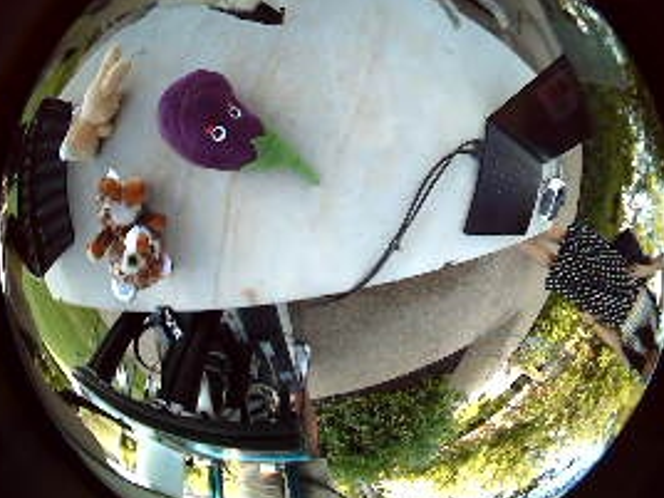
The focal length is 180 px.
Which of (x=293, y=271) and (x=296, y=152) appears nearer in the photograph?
(x=296, y=152)

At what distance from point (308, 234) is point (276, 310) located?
33.8cm

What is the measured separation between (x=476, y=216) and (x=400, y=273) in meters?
0.21

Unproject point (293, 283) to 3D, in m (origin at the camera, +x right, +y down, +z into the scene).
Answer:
(-0.065, 0.059, 0.312)

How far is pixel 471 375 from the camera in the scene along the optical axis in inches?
85.57

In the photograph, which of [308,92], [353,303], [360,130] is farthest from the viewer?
[353,303]

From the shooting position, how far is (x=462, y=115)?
0.23 m

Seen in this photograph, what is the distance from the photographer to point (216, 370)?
1.399ft

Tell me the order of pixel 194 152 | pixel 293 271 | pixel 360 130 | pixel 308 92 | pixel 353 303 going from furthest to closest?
pixel 353 303 > pixel 293 271 > pixel 360 130 > pixel 308 92 > pixel 194 152

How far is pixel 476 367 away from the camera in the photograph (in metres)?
2.10

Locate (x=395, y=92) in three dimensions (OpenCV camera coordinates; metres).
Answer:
(0.092, -0.227, 0.206)

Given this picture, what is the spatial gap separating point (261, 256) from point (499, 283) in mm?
1939

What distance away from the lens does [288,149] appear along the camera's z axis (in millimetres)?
200

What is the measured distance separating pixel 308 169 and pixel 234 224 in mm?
130

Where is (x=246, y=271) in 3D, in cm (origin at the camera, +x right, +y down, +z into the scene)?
(-13.5, 3.7, 28.2)

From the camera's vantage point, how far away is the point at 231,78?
6.30 inches

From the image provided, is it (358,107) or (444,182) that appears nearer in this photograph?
(358,107)

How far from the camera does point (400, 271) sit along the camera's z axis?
352 millimetres

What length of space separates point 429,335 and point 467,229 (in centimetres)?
130.2

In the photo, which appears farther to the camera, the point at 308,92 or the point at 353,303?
the point at 353,303

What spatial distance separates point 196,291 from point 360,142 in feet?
1.17

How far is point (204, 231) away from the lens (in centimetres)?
24.1

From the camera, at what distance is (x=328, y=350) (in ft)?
3.66
